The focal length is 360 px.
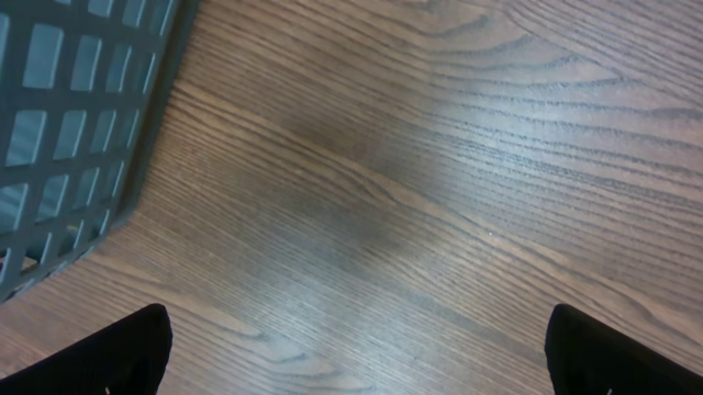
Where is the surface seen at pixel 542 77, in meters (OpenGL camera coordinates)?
(0.124, 0.080, -0.232)

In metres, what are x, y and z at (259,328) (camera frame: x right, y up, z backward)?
(-0.078, -0.108, -0.296)

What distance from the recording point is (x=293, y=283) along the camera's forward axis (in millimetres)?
284

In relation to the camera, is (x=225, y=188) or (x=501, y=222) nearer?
(x=501, y=222)

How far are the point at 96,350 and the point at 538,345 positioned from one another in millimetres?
100

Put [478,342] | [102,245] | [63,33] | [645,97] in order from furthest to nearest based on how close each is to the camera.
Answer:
1. [102,245]
2. [478,342]
3. [645,97]
4. [63,33]

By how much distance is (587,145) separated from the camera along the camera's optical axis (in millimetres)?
237

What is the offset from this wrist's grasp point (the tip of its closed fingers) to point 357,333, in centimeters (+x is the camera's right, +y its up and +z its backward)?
(0.4, -7.4, -19.0)

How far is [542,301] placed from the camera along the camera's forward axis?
0.858 feet

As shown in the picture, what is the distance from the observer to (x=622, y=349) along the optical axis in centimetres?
6.8

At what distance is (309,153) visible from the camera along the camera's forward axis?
26.2cm

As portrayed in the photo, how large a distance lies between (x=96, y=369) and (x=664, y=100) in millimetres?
310

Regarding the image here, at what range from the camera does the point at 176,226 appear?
0.942ft

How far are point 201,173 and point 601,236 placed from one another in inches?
11.65

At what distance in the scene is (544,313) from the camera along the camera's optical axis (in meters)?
0.263

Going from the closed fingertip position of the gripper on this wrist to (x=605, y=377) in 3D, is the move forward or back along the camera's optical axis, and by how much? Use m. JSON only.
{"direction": "back", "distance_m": 0.028}

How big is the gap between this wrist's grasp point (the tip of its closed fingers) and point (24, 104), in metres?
0.157

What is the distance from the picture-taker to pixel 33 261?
0.198 metres

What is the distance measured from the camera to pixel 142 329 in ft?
0.275

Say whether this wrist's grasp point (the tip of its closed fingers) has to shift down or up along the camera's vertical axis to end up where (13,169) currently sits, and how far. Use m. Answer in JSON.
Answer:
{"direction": "up", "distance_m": 0.046}

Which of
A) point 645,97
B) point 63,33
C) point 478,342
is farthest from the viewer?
point 478,342

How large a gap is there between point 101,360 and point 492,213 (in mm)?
237

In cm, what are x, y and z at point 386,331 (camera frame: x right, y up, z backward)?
(2.6, -10.6, -28.2)

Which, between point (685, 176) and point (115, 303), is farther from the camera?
point (115, 303)

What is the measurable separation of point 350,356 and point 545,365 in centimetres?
22.8

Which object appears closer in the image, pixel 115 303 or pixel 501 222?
pixel 501 222

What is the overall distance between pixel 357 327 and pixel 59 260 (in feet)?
0.665
